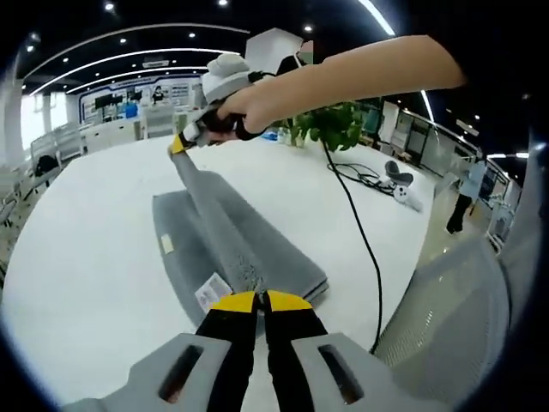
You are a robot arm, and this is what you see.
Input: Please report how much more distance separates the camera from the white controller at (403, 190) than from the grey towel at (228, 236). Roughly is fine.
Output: roughly 39 cm
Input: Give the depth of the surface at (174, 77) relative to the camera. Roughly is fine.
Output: roughly 439 cm
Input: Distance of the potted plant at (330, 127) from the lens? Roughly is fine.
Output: roughly 66 cm
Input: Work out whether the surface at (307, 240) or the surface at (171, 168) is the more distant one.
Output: the surface at (171, 168)
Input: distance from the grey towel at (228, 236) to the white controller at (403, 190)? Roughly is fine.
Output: roughly 66 cm
